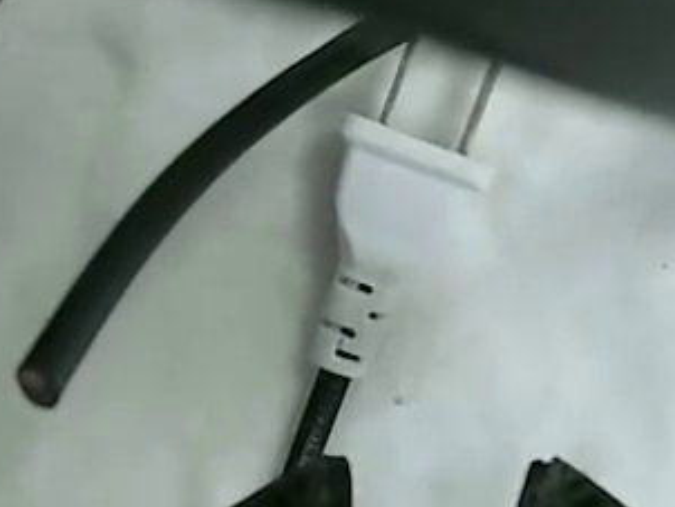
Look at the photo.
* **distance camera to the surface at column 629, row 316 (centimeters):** 15.5
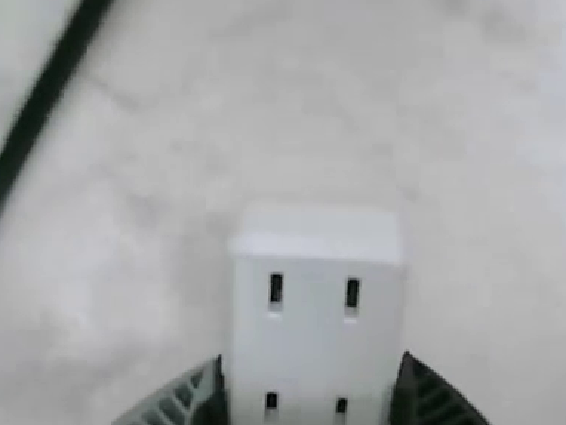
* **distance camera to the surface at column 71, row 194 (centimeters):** 12.6
